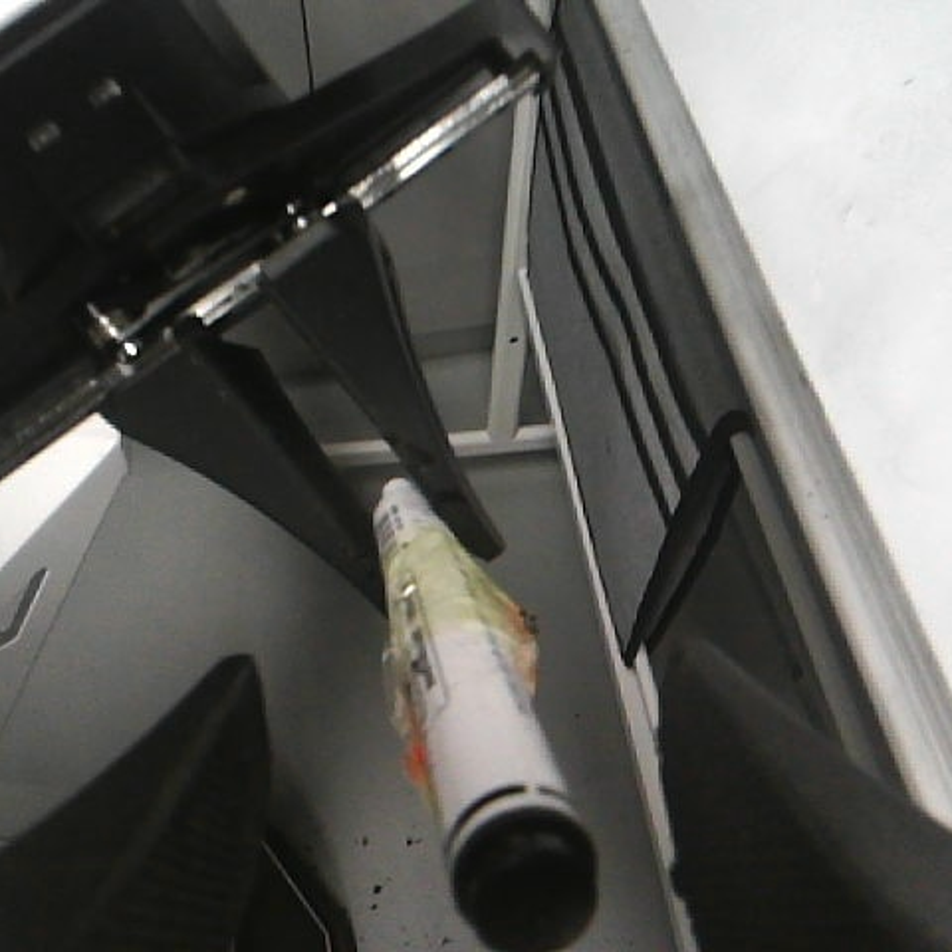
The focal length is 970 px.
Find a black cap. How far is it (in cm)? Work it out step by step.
Position in the image: (520, 873)
Endpoints: (453, 879), (595, 879)
Apparent size = 595 - 453 = 142 px
True size ~ 1.2 cm
Distance = focal length * true size / apparent size = 970 * 1.2 / 142 = 8.2 cm
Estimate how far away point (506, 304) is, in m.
1.039
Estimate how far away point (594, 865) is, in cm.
8.6
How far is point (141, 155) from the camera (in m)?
0.159
